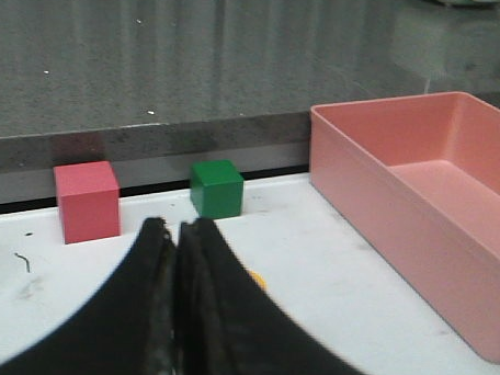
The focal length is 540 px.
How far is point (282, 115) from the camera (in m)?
0.664
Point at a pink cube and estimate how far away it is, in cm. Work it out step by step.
Position in the image: (88, 185)
Endpoints: (84, 164), (93, 238)
Span in the image = sqrt((93 - 84)^2 + (238 - 164)^2) = 75 px
True span ≈ 8.0 cm
Distance = focal length * true span / span in the image = 540 * 8.0 / 75 = 57.6 cm
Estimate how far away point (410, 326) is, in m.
0.485
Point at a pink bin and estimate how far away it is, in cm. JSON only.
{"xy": [429, 174], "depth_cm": 73.0}
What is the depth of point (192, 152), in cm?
65.2
